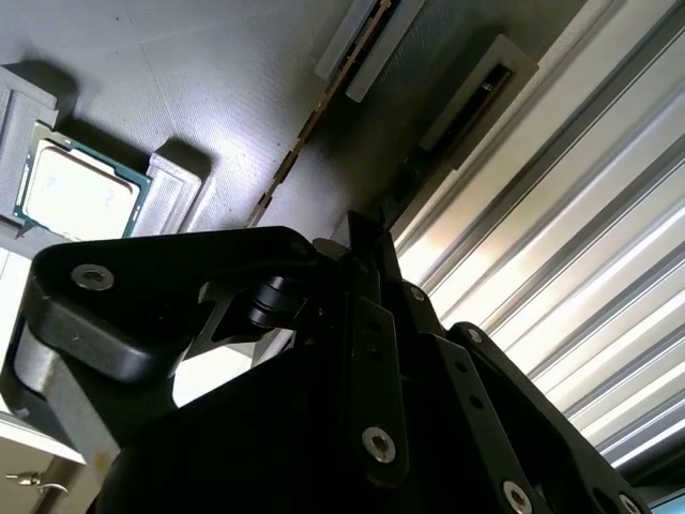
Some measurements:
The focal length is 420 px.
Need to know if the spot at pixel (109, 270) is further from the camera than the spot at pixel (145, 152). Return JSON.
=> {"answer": false}
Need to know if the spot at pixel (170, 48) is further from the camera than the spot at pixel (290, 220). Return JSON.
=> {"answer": false}
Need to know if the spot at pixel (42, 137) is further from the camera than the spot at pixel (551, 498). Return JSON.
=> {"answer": true}
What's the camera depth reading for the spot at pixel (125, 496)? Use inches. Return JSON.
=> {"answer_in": 1.9}
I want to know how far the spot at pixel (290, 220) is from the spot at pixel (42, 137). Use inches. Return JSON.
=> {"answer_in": 3.2}
